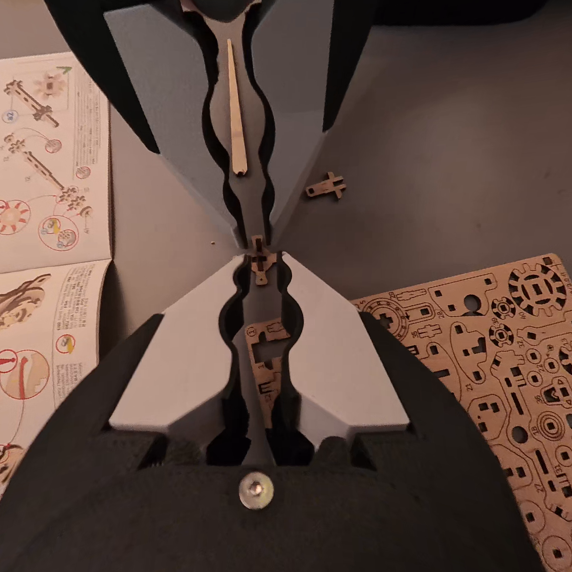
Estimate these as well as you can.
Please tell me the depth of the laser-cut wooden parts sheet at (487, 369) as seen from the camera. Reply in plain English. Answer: Roughly 6.3 inches.
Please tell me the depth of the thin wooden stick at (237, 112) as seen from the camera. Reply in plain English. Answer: Roughly 7.3 inches.
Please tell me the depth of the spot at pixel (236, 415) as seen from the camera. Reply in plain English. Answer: Roughly 5.8 inches.
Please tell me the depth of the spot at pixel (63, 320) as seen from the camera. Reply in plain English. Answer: Roughly 5.3 inches.
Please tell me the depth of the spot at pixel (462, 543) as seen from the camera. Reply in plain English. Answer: Roughly 1.8 inches.
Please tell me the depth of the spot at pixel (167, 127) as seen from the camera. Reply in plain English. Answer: Roughly 4.0 inches.
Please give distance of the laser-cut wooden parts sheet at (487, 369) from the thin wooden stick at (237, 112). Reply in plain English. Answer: Straight line: 8.0 inches.
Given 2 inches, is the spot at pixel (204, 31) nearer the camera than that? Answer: No
